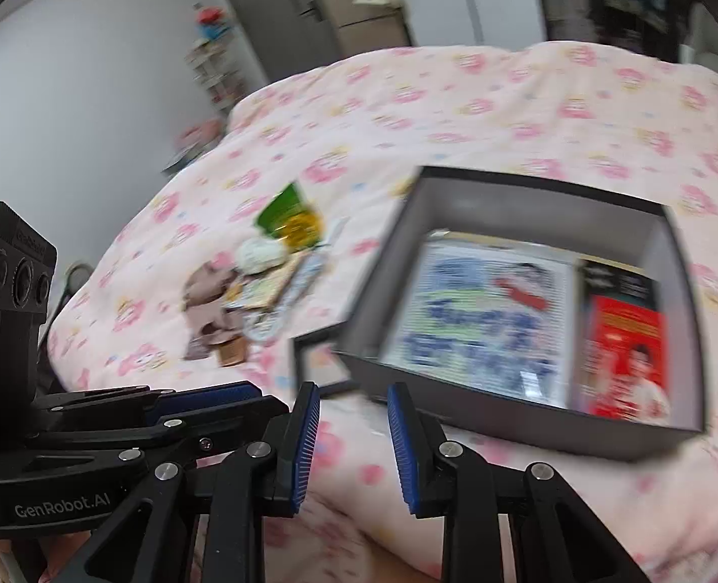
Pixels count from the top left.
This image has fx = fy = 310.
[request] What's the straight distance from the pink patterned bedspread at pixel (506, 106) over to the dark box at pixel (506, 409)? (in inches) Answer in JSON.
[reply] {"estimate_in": 26.6}
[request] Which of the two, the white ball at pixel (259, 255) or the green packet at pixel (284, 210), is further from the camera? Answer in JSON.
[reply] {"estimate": "green packet"}
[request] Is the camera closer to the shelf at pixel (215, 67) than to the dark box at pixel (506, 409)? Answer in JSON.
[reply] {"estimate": false}
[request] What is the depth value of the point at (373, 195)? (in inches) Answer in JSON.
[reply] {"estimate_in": 18.7}
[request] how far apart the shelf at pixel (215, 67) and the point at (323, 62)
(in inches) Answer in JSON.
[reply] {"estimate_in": 36.1}
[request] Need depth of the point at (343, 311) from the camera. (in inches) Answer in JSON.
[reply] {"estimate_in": 14.0}
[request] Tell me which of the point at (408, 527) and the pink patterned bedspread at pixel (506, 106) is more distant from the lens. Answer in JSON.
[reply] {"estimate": "pink patterned bedspread at pixel (506, 106)"}
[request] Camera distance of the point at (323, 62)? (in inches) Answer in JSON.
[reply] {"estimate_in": 83.7}
